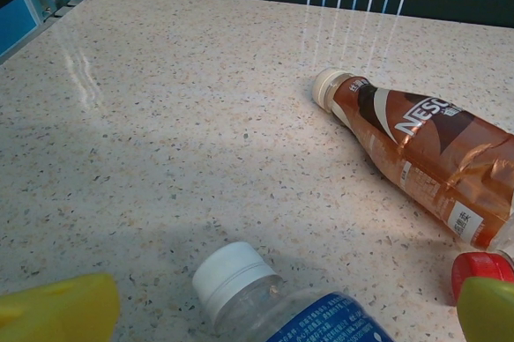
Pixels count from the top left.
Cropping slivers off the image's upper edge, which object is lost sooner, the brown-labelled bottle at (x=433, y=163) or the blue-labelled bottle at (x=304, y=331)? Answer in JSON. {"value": "the brown-labelled bottle"}
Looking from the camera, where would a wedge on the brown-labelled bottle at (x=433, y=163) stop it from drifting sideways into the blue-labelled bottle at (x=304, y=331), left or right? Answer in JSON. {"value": "left"}
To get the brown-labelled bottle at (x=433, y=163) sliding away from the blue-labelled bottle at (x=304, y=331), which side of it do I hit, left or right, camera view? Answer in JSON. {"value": "left"}
